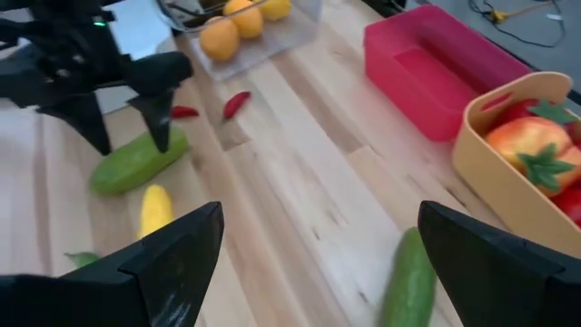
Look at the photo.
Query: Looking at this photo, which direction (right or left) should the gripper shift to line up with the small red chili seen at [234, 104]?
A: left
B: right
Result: A: left
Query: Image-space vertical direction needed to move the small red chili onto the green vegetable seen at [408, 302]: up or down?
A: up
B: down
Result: B: down
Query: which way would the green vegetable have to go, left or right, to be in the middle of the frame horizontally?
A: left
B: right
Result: A: left
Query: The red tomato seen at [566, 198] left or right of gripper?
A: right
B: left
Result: A: right
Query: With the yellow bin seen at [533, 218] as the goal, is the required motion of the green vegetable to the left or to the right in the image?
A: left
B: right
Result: B: right
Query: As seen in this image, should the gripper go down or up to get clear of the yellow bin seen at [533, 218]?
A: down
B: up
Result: B: up
